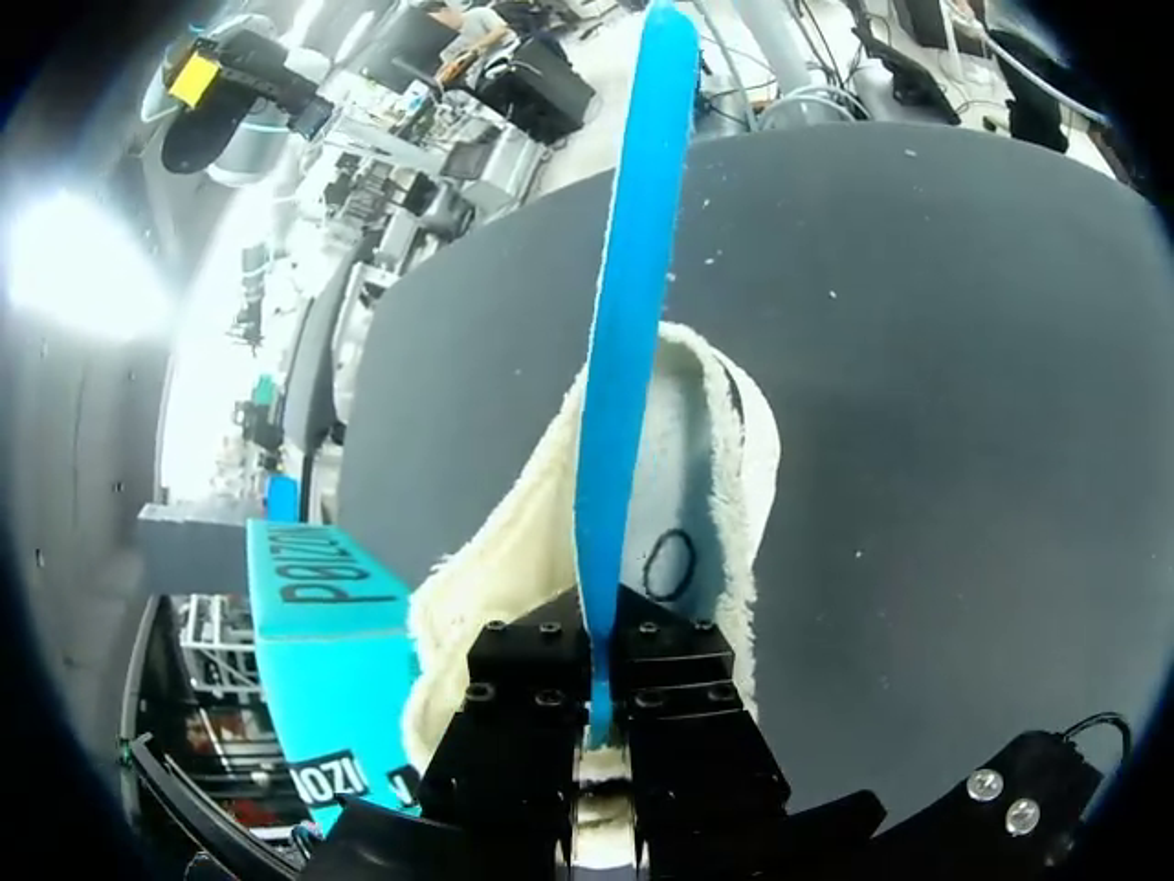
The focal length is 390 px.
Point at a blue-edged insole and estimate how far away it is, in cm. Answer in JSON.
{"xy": [628, 351], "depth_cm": 6.2}
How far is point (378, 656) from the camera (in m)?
0.213
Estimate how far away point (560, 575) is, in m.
0.116
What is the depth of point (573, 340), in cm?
22.2
